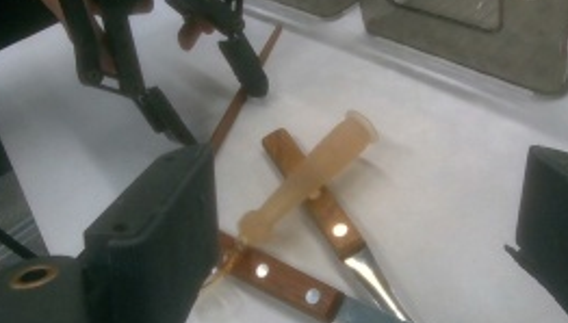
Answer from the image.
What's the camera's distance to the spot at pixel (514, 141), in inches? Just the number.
8.8
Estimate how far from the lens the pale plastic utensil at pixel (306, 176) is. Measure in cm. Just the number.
22.0
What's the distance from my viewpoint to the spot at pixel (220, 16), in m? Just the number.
0.282
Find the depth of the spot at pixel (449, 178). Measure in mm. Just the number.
220
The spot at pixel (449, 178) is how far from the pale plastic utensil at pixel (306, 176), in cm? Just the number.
6.9
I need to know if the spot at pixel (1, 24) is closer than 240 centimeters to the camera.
yes
